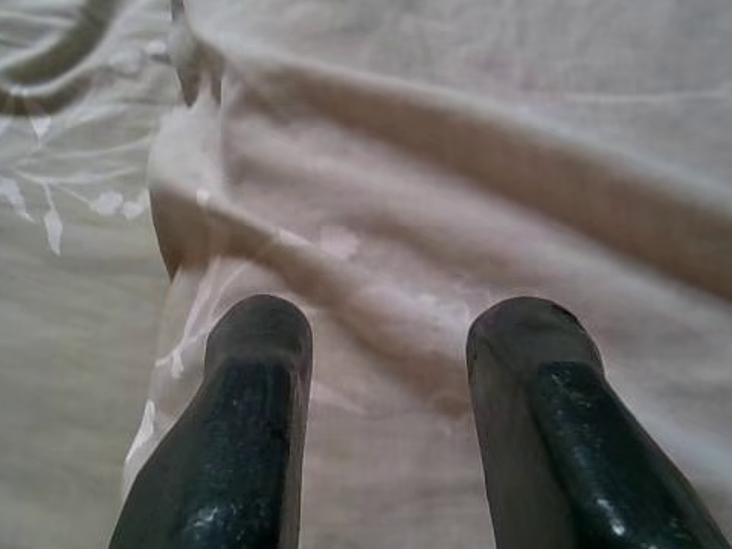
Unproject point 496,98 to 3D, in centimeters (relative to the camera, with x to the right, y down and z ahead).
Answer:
(4.5, -6.1, 21.7)

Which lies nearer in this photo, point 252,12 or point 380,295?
point 380,295

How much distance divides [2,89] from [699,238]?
0.331 metres

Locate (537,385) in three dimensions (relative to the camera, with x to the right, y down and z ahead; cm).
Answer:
(2.0, 1.3, 7.2)

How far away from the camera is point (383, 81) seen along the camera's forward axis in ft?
0.704

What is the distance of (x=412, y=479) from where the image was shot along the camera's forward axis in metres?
0.170

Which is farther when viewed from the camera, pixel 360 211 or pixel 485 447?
pixel 360 211

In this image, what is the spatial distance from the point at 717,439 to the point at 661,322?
0.121 ft

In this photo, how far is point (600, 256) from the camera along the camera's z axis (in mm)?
197

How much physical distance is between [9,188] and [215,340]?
0.262m

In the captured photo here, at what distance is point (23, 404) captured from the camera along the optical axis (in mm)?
260

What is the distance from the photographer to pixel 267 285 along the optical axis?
19.8 centimetres

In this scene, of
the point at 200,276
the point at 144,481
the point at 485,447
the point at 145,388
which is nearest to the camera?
the point at 144,481

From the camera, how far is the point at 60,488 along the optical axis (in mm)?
247

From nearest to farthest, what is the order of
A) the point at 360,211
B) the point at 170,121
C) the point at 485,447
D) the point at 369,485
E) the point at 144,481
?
the point at 144,481
the point at 485,447
the point at 369,485
the point at 360,211
the point at 170,121

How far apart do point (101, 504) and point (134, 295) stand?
0.094 meters

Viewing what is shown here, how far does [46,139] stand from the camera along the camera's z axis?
312mm

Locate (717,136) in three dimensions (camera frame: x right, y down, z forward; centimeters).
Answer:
(12.0, -4.7, 21.4)

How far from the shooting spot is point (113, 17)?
0.347 meters

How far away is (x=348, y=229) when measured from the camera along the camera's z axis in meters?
0.199

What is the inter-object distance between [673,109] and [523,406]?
0.611 feet

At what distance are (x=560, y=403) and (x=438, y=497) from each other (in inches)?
4.42

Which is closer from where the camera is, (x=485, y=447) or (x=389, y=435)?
(x=485, y=447)
